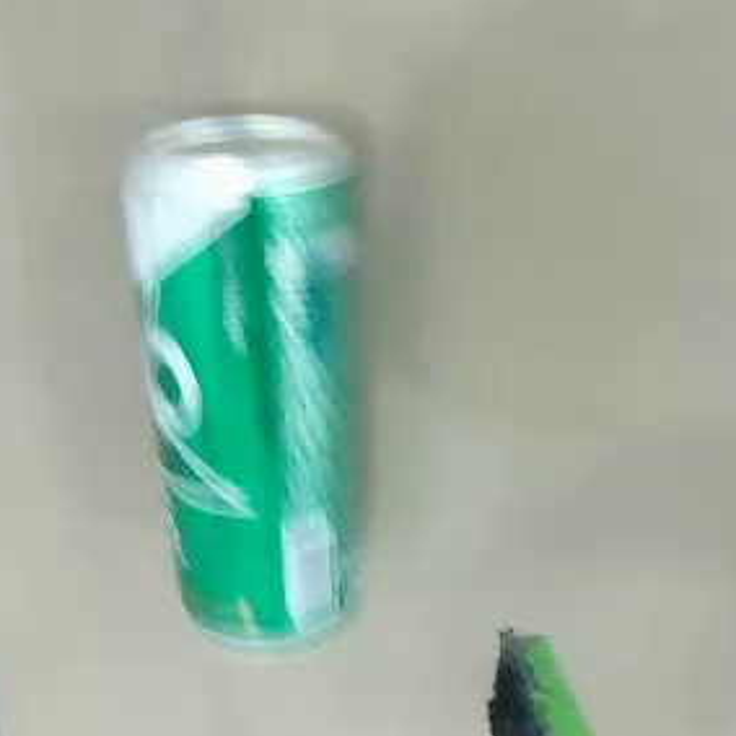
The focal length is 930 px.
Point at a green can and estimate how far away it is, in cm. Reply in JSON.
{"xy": [239, 198], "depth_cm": 18.6}
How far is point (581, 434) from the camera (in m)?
0.254
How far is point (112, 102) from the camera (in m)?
0.230
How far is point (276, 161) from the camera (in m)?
0.189
